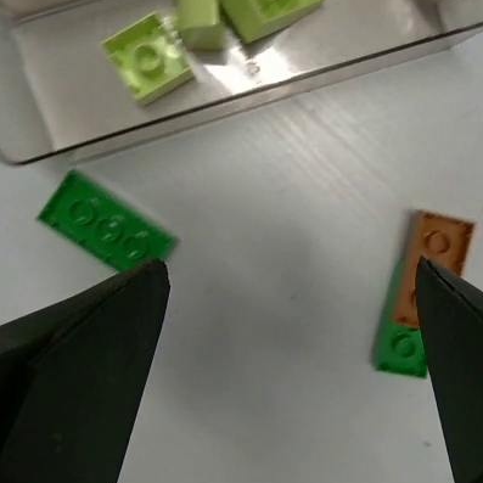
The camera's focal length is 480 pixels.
- If a laser dot intended for the orange-brown lego at (441, 239) fell on the green brick at (89, 215), would the dot be off to the left or right of where it should be?
- left
- Scanning the image like a line of English text, which would you come to first, the green brick at (89, 215) or the orange-brown lego at (441, 239)?
- the green brick
